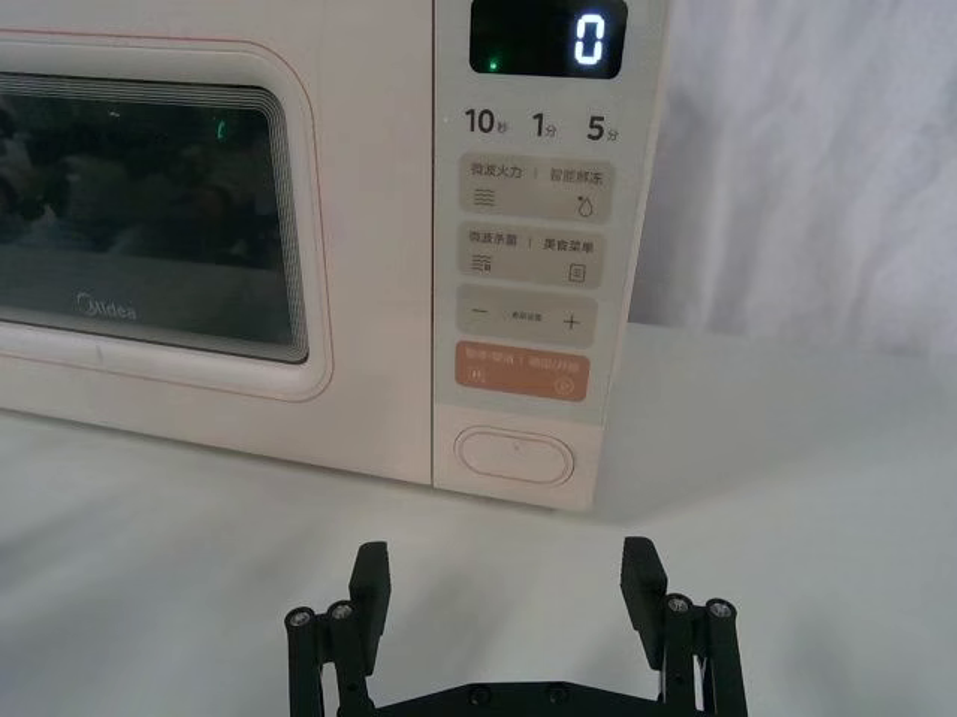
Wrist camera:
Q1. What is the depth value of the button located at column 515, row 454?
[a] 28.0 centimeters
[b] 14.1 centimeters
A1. a

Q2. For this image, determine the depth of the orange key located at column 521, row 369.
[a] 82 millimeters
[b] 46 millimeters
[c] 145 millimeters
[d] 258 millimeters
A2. d

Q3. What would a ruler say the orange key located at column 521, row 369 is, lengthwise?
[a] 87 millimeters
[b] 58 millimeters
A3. b

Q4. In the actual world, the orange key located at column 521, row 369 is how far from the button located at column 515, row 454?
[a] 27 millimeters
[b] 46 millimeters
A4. b

